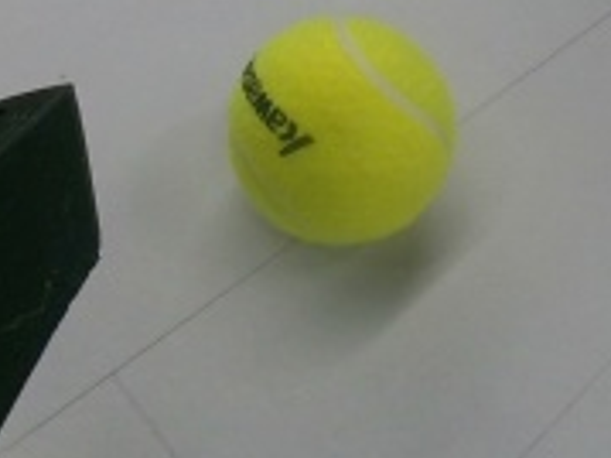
The camera's distance to point [285, 247] comes out to 0.24 metres.
The straight-line distance between point [274, 165] and point [186, 357] is 0.06 metres.
The segment joining point [175, 100] and point [237, 411] has a length of 0.12 metres.
The camera is separated from point [274, 165] by 0.20 metres.
In this photo, of point [237, 411] and point [175, 100], the more distant one is point [175, 100].
As the crow flies, point [66, 374] to point [285, 247] is 0.07 metres.
The camera sees point [66, 374] at a depth of 0.22 metres.
